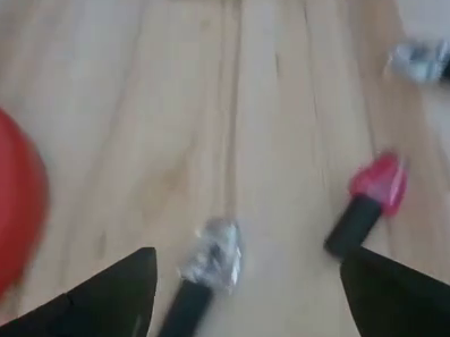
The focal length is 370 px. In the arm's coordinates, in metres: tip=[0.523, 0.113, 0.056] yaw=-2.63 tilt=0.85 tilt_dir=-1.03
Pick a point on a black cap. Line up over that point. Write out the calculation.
Black cap: pixel (198, 289)
Where the gripper would land: (249, 307)
Error right in the picture ~ -0.021 m
Error up in the picture ~ 0.005 m
Picture right, in the arm's axes = (cos(yaw), sin(yaw)) = (cos(-2.63), sin(-2.63)) = (-0.872, -0.490)
Picture up, in the arm's axes = (-sin(yaw), cos(yaw)) = (0.490, -0.872)
Move = error right * picture right + error up * picture up = -0.021 * (-0.872, -0.490) + 0.005 * (0.490, -0.872) = (0.021, 0.006) m
Target = tip + move = (0.523, 0.113) + (0.021, 0.006) = (0.544, 0.119) m
Distance to move = sqrt(0.021**2 + 0.006**2) = 0.022 m
Already lined up (within 0.02 m)? 0.022 >= 0.02, so no
